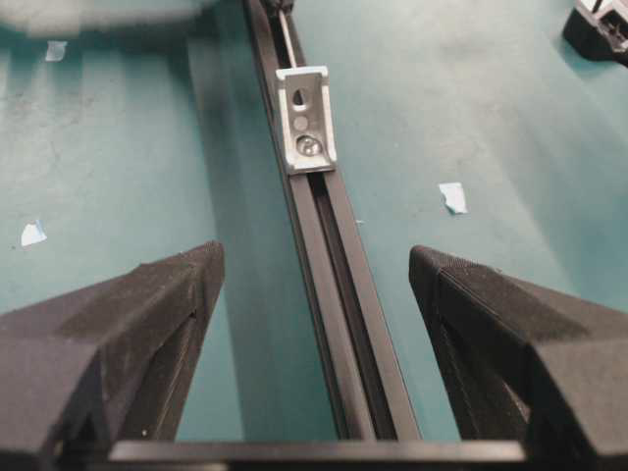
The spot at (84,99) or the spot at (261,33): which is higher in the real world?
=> the spot at (261,33)
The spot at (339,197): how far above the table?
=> around 3.5 cm
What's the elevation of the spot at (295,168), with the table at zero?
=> around 3.8 cm
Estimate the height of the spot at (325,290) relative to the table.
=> around 3.5 cm
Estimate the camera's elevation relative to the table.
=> around 20.0 cm
